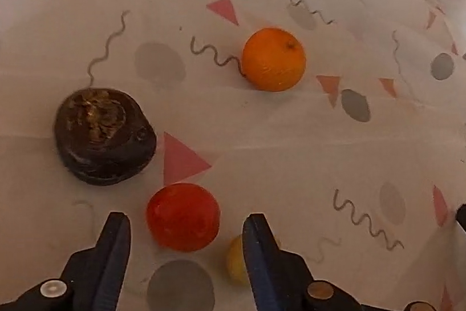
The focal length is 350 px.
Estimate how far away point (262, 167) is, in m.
0.182
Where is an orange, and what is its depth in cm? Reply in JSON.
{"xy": [272, 59], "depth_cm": 18.9}
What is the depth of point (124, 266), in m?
0.101
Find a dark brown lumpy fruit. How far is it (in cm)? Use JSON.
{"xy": [104, 142], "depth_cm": 13.3}
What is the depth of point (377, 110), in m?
0.244
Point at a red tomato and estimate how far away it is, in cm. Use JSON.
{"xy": [182, 217], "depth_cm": 13.1}
